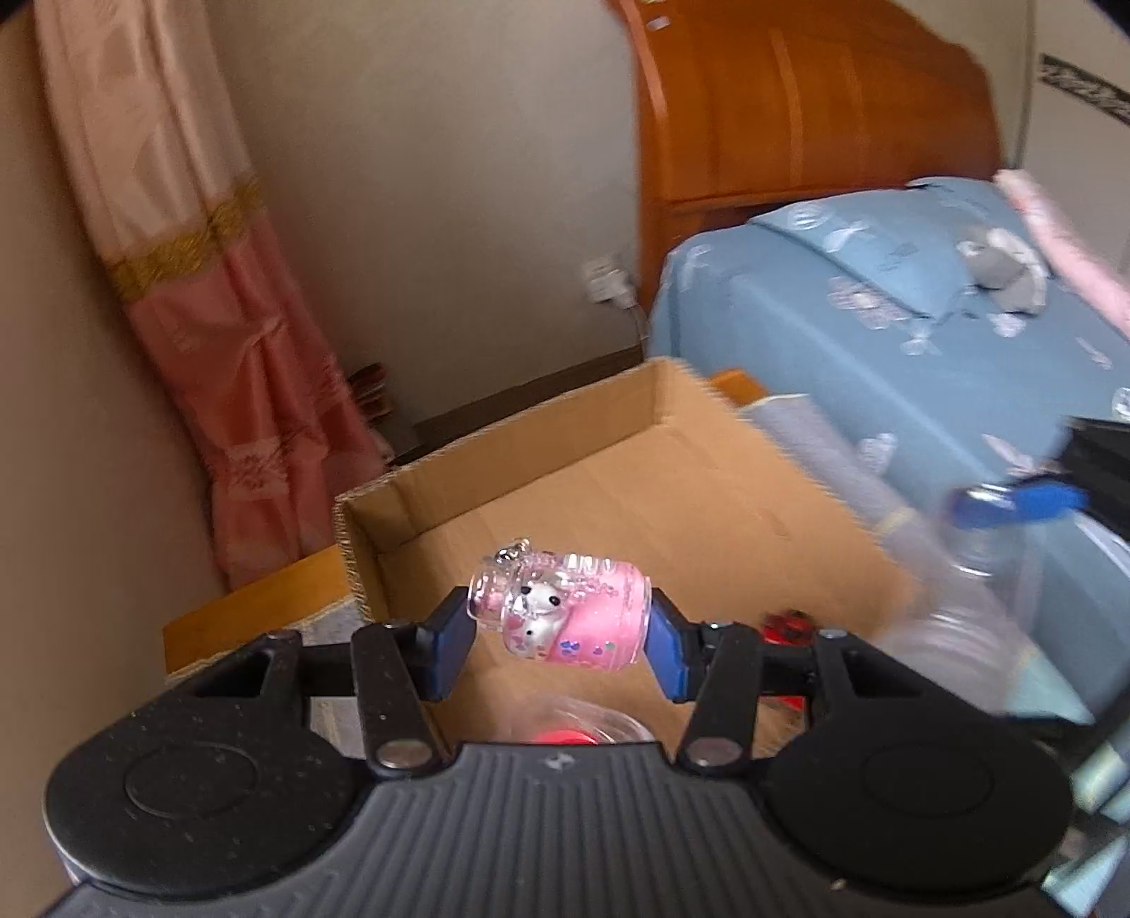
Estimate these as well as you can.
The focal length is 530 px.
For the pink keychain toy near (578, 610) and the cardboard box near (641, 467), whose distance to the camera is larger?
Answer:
The cardboard box.
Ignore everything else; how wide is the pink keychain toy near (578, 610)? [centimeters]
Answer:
2.9cm.
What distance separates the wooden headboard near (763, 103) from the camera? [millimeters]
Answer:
823mm.
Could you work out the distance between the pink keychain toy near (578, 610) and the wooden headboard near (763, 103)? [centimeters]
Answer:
113.3cm.
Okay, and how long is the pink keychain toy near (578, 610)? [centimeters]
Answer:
4.7cm.
